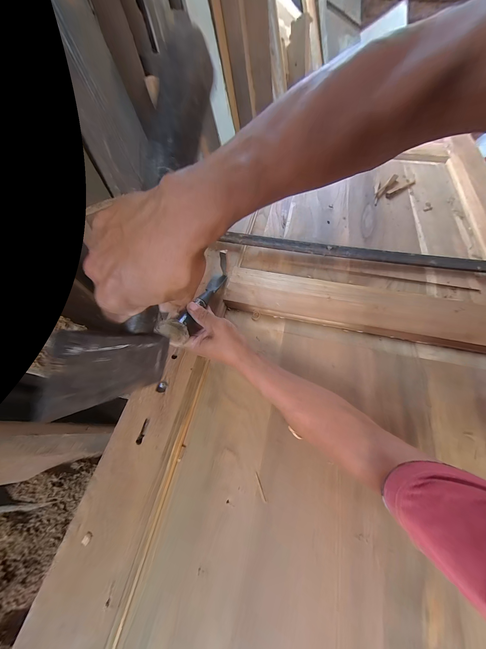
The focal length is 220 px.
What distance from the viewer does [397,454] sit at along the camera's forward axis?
0.880ft

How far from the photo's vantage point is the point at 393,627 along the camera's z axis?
0.253 metres

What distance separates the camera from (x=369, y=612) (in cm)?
25.7

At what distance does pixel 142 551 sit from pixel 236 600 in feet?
0.451

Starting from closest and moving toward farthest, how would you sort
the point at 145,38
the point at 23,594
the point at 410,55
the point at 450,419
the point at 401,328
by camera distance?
the point at 410,55
the point at 450,419
the point at 401,328
the point at 23,594
the point at 145,38

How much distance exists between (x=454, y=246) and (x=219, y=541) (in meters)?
0.787

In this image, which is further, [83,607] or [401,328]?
[401,328]

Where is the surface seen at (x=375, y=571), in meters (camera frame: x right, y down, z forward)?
(0.169, 0.314, 0.275)

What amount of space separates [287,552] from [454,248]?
72.5 centimetres

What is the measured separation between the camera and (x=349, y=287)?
485 mm

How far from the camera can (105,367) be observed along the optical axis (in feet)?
0.649

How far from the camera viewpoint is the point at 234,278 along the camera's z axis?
1.667 feet

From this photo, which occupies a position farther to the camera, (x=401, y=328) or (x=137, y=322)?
(x=401, y=328)

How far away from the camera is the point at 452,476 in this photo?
0.209 meters

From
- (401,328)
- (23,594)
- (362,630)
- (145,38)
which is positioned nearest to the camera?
(362,630)

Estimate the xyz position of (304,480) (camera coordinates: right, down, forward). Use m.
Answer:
(0.092, 0.234, 0.325)

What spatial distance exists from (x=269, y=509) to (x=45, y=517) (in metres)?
0.566

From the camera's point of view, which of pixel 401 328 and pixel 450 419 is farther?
pixel 401 328

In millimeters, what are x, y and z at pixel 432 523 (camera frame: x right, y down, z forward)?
(166, 175, 190)

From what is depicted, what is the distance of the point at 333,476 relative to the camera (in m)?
0.323

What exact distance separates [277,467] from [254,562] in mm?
111

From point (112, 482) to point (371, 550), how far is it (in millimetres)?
375

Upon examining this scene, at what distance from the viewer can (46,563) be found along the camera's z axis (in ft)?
1.658
